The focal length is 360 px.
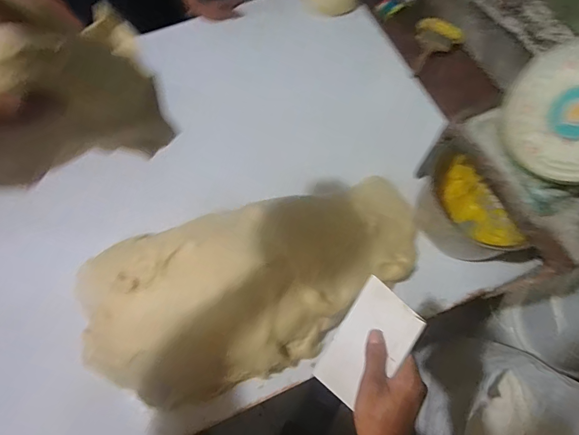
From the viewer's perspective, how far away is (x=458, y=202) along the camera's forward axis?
0.817 metres

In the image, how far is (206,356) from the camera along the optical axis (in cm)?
61.0

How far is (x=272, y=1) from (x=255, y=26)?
0.280ft

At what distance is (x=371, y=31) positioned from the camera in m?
1.033

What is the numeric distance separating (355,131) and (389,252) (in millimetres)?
538

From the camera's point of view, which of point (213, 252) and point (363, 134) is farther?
point (363, 134)

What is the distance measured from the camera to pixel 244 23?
1055mm

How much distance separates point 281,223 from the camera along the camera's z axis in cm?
71.7

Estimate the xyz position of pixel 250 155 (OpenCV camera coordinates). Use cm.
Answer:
(-12.5, -20.0, 116.2)

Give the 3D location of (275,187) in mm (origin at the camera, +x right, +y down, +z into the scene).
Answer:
(-46, -99, 1199)

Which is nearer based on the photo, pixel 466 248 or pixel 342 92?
pixel 466 248

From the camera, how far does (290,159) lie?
3.878 feet

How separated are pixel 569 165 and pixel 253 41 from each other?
85.4cm

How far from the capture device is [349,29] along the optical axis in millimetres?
1036

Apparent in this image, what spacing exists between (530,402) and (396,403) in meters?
0.778

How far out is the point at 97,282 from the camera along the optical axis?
687 millimetres

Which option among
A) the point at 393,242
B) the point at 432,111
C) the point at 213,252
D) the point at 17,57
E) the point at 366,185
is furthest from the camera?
the point at 432,111

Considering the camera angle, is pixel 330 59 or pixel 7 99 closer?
pixel 7 99

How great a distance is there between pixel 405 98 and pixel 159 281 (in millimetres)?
873

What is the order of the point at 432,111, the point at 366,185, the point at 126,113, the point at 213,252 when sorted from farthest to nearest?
the point at 432,111 → the point at 366,185 → the point at 213,252 → the point at 126,113

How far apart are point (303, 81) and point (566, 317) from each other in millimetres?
960

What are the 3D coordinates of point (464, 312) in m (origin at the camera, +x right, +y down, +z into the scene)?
(0.605, 0.330, 1.247)

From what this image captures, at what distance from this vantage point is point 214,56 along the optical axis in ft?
3.487
